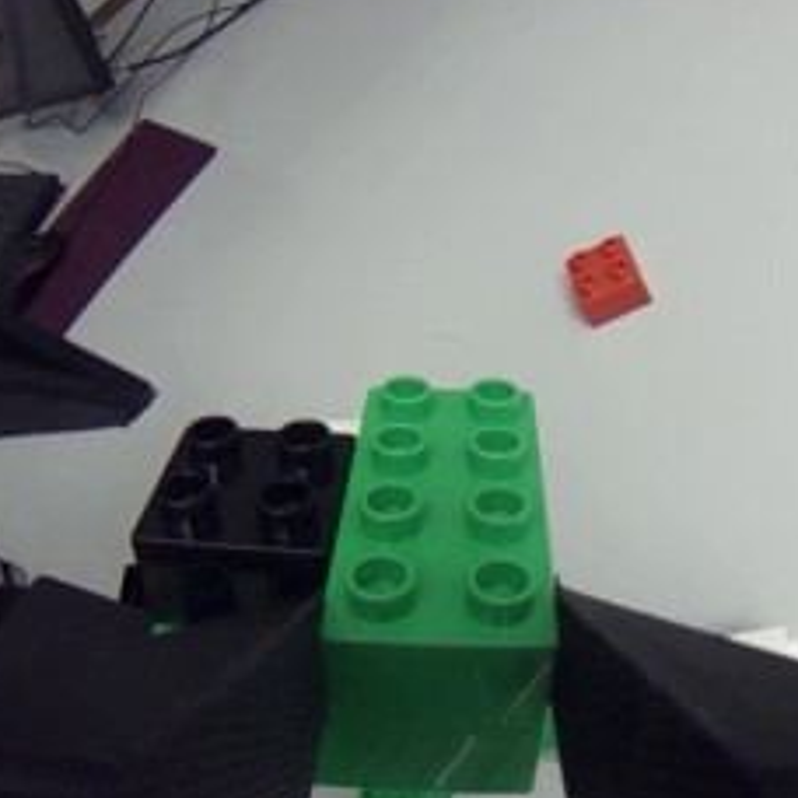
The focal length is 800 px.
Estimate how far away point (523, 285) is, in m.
0.41
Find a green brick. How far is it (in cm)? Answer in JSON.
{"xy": [446, 582], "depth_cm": 10.6}
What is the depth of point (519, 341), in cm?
39.1
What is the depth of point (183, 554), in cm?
11.3
